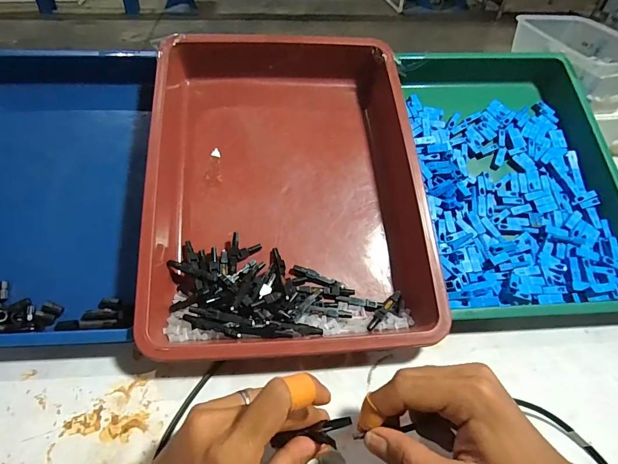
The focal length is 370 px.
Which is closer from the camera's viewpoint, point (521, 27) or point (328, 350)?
point (328, 350)

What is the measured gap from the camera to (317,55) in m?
1.127

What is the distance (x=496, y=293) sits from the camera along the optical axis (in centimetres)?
37.2

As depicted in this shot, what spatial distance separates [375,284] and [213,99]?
28.4cm

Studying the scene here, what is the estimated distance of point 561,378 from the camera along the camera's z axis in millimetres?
339

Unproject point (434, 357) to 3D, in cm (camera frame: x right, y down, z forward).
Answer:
(11.5, 11.5, 35.0)

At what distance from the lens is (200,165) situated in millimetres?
400

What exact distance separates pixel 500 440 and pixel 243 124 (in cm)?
37.2

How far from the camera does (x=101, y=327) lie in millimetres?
319

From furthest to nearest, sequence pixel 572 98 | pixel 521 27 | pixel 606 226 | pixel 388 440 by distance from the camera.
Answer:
pixel 521 27
pixel 572 98
pixel 606 226
pixel 388 440

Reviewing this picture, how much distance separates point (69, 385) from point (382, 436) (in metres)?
0.252

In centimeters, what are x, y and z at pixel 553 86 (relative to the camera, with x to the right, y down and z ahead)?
(30.0, -18.0, 48.2)

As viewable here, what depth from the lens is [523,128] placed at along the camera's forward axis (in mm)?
467

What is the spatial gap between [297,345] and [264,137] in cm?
24.2

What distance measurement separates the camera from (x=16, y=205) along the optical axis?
1.182ft

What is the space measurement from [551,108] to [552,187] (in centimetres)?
11.5

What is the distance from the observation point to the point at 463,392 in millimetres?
222

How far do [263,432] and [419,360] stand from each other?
0.199 metres

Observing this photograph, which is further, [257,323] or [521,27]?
[521,27]

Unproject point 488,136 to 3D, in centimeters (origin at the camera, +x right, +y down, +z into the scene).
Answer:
(21.2, -11.4, 45.7)

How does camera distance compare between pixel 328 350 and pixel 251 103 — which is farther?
pixel 251 103

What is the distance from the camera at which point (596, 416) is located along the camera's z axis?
32.2 cm

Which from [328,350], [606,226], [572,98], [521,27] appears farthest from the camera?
[521,27]
